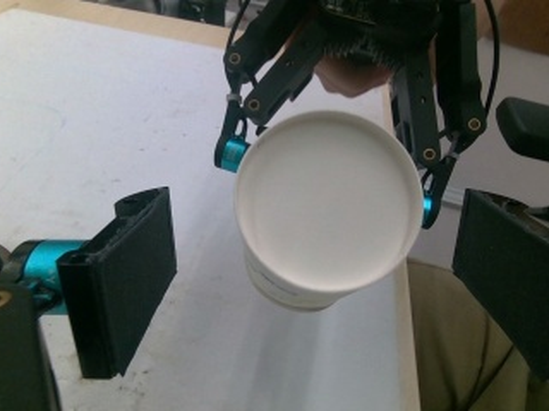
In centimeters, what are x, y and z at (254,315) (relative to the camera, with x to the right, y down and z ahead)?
(-1.2, 6.9, 23.2)

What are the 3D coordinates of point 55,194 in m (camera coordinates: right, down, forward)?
(-0.165, -0.008, 0.282)

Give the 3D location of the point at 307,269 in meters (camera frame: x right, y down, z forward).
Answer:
(0.010, 0.020, 0.116)

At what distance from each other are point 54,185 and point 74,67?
7.64 inches

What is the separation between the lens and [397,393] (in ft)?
0.688

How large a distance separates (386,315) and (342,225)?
0.495 feet

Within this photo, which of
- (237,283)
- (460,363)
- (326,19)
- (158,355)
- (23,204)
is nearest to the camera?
(326,19)

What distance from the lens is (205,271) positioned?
0.251 metres

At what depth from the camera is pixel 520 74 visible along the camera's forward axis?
6.651ft

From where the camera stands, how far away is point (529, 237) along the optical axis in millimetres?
74

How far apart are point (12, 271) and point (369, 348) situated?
202mm

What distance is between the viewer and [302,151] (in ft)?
0.399

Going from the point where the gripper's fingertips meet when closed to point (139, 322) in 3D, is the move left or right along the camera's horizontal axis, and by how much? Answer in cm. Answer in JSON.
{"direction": "left", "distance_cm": 4.1}

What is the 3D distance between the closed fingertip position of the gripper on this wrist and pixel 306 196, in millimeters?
12

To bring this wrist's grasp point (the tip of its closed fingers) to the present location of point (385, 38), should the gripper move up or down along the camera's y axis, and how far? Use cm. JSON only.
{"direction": "up", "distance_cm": 7.6}

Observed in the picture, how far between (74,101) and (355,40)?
31.4 cm

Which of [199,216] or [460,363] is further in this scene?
[460,363]

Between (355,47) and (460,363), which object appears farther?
(460,363)

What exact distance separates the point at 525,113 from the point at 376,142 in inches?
12.21

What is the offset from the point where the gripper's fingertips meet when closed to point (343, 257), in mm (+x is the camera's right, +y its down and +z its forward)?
(10, 10, 5)

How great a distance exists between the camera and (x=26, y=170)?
295 millimetres

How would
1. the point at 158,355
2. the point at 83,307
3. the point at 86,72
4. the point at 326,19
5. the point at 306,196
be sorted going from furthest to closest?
the point at 86,72 > the point at 158,355 > the point at 326,19 > the point at 306,196 > the point at 83,307

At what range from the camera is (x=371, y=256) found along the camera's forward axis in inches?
4.61

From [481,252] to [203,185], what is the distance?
24.5 cm

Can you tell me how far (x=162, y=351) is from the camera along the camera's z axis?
0.210 meters

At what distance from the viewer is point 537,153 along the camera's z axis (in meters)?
0.327

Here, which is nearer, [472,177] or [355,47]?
[355,47]
